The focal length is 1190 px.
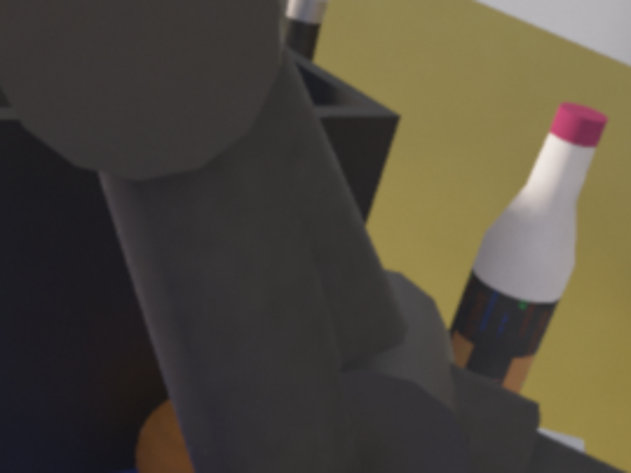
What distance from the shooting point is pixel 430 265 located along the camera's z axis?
9.217 ft

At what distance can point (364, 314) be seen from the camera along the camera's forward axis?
0.454 m

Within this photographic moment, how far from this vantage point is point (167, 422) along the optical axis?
632mm

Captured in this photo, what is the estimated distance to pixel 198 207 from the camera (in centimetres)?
39.7
